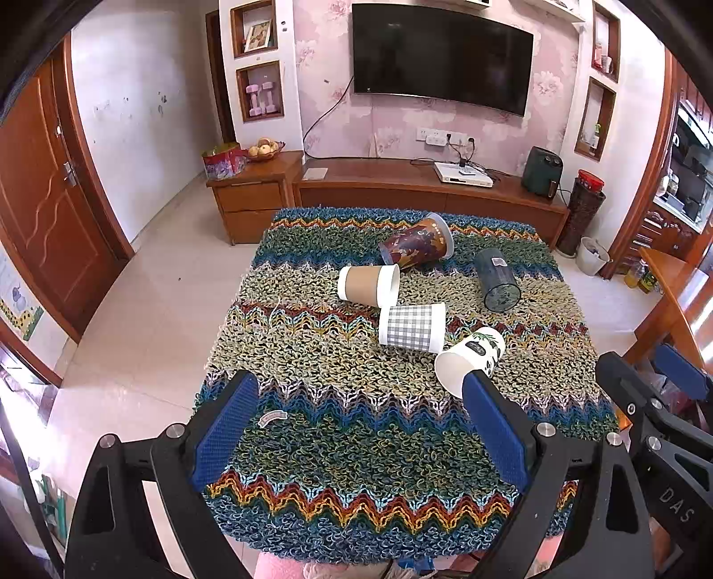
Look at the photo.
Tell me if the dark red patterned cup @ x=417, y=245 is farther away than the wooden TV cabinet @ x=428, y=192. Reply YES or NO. NO
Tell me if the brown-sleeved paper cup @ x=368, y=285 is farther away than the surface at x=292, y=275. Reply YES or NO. NO
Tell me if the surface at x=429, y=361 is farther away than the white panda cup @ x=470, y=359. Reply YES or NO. YES
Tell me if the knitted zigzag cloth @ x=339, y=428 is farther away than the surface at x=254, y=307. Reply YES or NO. NO
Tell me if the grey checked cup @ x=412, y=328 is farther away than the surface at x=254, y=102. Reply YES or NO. NO
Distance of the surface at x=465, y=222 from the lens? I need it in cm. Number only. 60.3
